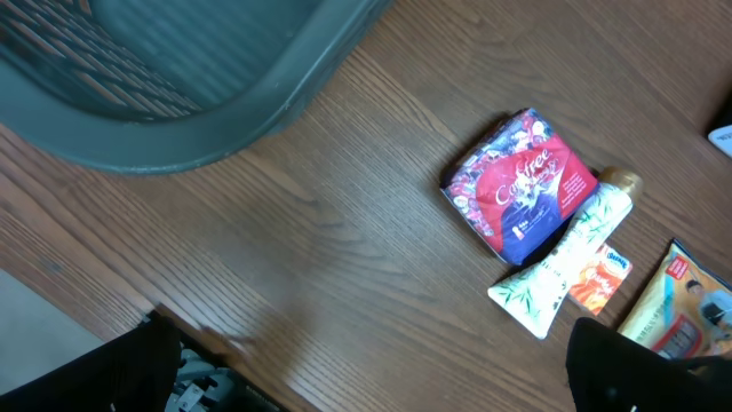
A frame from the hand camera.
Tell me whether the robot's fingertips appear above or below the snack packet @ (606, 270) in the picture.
below

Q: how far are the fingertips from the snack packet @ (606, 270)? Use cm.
43.3

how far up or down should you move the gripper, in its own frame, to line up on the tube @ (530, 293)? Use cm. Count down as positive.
19.0

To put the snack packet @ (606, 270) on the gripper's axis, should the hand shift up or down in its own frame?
down

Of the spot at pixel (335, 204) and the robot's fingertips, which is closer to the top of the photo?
the spot at pixel (335, 204)

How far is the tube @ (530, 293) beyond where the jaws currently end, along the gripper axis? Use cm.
25.1

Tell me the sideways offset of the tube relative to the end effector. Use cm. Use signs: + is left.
-17.7

